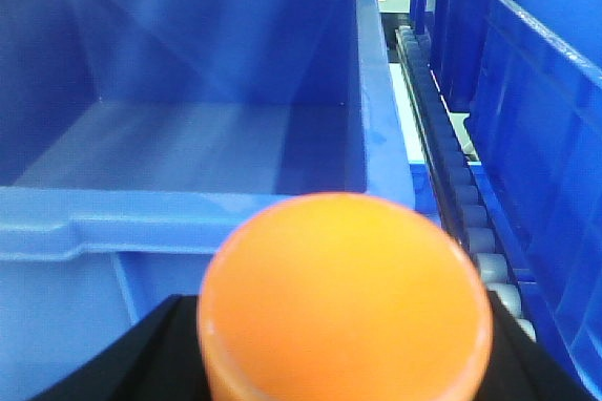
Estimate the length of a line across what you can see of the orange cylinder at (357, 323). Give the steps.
True span ~ 4.4 cm
Edge pixels: (198, 323), (492, 323)
Span in pixels = 492 - 198 = 294 px
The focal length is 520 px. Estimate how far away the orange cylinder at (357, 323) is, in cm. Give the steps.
Distance = focal length * true span / span in pixels = 520 * 4.4 / 294 = 7.8 cm
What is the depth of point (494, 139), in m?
0.50
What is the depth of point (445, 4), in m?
0.61
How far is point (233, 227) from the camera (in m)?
0.17
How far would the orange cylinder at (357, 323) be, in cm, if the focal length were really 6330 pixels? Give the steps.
Distance = focal length * true span / span in pixels = 6330 * 4.4 / 294 = 94.7 cm
